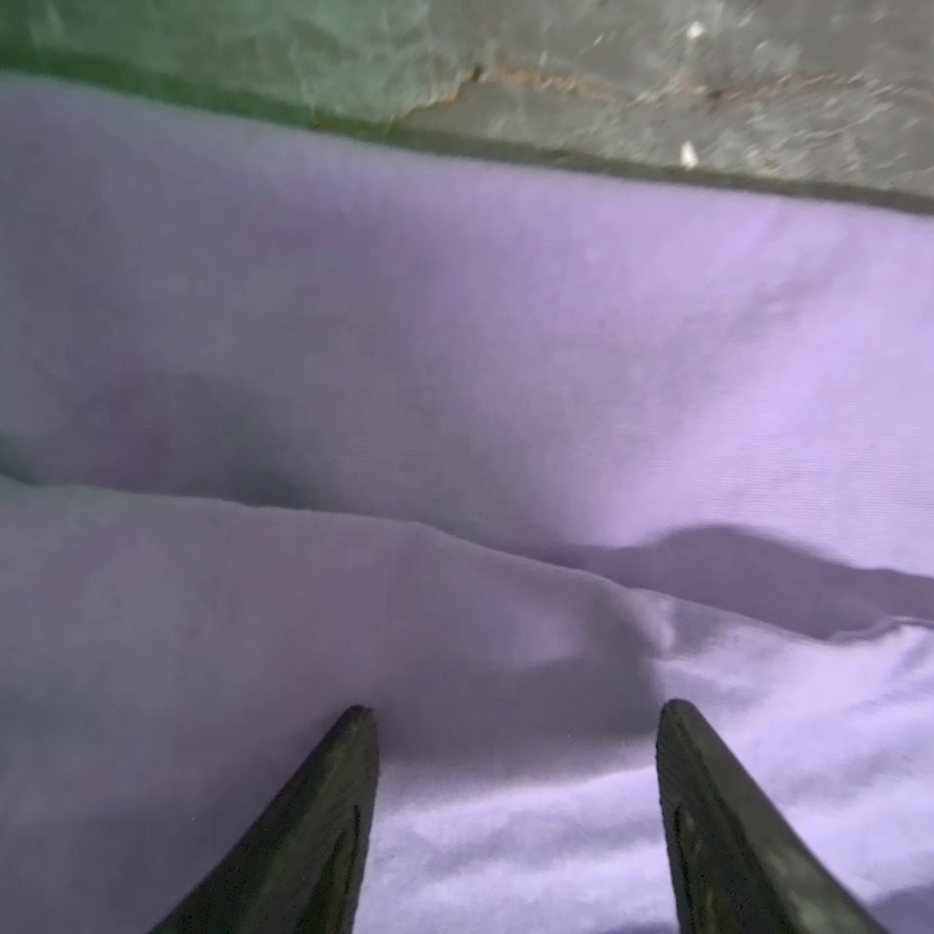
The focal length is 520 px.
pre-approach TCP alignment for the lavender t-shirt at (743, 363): Right: 1.9 inches, up: 2.1 inches.
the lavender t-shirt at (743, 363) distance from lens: 4.3 inches.
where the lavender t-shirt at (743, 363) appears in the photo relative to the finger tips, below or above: Above.
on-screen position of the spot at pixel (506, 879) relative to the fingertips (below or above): Below.
